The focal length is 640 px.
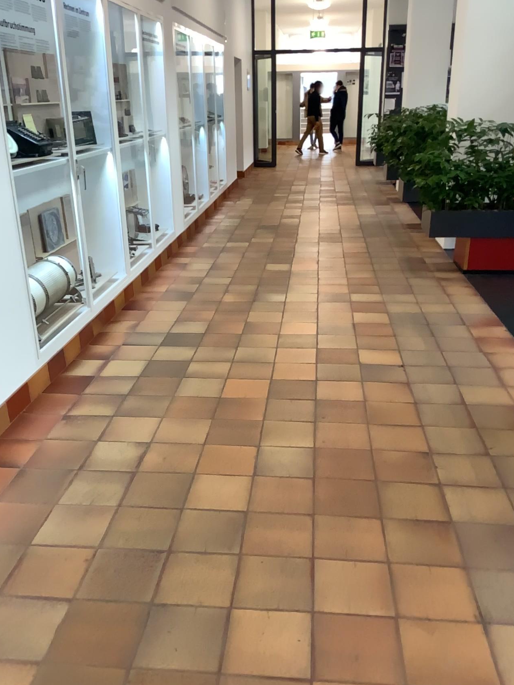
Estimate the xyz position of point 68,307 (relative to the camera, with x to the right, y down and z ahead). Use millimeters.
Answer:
(-1146, -211, 3912)

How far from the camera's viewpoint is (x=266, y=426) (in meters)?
3.08

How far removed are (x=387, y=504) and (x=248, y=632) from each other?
82 centimetres

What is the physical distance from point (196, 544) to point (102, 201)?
273cm

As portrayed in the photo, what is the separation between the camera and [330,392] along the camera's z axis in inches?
134

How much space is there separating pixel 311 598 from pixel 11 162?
107 inches

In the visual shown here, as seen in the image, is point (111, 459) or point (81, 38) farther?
point (81, 38)

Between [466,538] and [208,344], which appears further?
[208,344]

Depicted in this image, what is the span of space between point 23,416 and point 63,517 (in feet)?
3.16

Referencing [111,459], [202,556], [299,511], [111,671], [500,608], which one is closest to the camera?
[111,671]

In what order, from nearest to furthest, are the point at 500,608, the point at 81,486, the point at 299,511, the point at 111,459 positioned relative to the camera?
the point at 500,608
the point at 299,511
the point at 81,486
the point at 111,459

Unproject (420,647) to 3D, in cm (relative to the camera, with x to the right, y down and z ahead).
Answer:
(47, 87, 182)

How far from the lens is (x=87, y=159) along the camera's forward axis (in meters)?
4.02

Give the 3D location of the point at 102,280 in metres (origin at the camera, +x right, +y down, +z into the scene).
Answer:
(-1.06, -0.43, 4.43)

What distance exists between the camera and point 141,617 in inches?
76.7

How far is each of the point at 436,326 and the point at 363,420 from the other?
150cm

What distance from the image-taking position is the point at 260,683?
1714 mm

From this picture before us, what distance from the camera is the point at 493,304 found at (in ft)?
15.8

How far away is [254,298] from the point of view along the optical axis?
498cm

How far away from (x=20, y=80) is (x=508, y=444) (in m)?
3.56

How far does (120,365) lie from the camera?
3.83 meters

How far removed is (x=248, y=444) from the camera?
2924 millimetres

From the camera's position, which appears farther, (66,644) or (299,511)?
(299,511)
